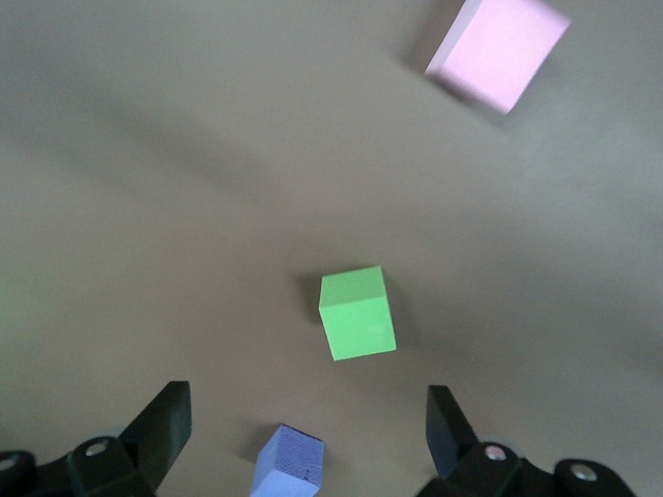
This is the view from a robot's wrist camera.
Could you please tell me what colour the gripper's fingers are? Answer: Black
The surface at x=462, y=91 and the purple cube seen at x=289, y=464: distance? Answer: 0.411 m
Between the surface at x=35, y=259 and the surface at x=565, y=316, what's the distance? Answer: 0.553 m
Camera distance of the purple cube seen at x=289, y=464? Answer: 0.436 m
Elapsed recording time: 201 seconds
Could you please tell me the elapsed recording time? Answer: 201 seconds
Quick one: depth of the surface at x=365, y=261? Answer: 0.401 m
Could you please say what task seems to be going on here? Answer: A gripper seems to be getting ready to pick up blocks from a plain surface.
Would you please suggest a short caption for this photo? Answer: Coloured blocks below a robot gripper
